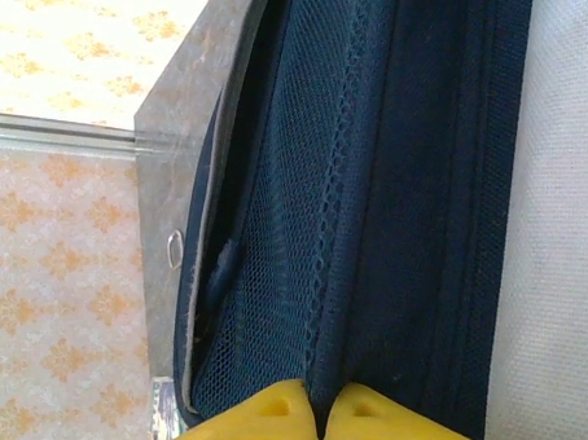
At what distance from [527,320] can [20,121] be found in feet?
2.634

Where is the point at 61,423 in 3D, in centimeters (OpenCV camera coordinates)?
(-31.3, 27.6, 69.9)

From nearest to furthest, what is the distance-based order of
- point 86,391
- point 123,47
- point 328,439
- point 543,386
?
point 328,439 < point 543,386 < point 123,47 < point 86,391

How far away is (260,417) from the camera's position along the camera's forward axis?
0.253ft

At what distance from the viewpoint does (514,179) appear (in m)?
0.121

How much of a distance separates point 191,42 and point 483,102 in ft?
1.754

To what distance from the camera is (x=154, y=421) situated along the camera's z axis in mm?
640

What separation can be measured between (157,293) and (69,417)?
0.216m

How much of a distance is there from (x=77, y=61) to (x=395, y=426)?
0.678 m

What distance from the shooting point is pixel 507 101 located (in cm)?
12.3

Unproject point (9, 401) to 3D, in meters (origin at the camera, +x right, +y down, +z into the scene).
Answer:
(-0.369, 0.237, 0.677)

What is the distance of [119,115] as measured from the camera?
2.590ft

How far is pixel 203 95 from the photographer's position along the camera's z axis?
0.560 metres

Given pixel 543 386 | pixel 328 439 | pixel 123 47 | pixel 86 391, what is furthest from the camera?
pixel 86 391

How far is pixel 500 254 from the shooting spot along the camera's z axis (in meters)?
0.119

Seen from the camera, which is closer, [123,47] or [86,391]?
[123,47]

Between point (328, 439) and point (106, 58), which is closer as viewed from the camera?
point (328, 439)

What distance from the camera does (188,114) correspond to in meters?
0.597

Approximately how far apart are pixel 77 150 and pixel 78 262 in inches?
6.85

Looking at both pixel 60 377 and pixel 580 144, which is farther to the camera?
pixel 60 377

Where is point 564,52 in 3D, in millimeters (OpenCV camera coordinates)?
(65, -40, 117)

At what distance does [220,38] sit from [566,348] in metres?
0.492

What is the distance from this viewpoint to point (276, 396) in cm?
8.4
